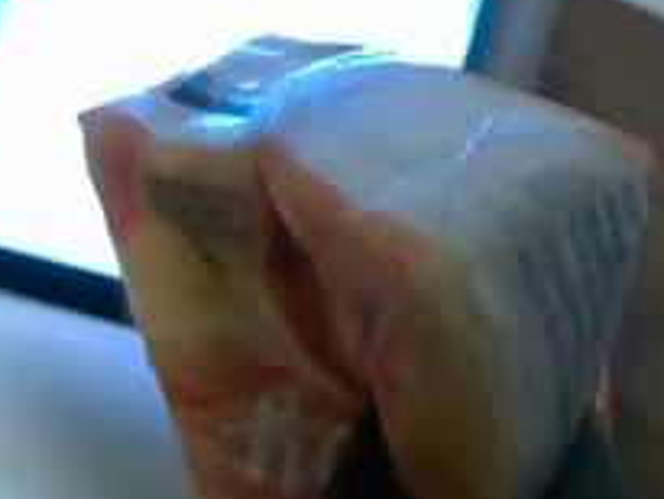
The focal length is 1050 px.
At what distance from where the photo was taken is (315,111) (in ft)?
0.314

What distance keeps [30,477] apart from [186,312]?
0.225ft

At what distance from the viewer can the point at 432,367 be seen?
0.076 meters

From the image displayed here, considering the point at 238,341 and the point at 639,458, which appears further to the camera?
the point at 639,458

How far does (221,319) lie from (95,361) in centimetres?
5.6

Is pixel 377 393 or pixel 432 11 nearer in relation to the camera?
pixel 377 393

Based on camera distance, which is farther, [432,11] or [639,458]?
[639,458]

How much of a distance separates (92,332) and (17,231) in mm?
17

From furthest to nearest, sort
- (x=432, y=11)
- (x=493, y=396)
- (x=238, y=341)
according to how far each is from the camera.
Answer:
(x=432, y=11), (x=238, y=341), (x=493, y=396)

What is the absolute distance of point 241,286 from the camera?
9.8 cm

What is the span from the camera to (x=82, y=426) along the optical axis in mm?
155

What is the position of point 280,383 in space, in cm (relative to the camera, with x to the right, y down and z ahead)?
(-0.4, 1.2, 9.9)

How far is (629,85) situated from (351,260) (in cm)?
21.9

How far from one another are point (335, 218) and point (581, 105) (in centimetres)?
20.3

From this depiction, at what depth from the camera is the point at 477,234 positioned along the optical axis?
0.077 m

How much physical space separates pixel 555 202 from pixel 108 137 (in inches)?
1.78

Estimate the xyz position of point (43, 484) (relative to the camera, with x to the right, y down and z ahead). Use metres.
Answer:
(-0.040, 0.033, 0.161)

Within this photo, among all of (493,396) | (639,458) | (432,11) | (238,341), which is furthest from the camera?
(639,458)

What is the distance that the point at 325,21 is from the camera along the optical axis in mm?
163

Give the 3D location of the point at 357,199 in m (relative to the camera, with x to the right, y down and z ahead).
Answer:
(0.002, -0.004, 0.082)

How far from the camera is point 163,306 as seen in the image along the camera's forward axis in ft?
0.342

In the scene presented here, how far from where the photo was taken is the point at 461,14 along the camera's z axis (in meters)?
0.170

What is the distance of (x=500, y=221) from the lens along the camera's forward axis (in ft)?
0.260
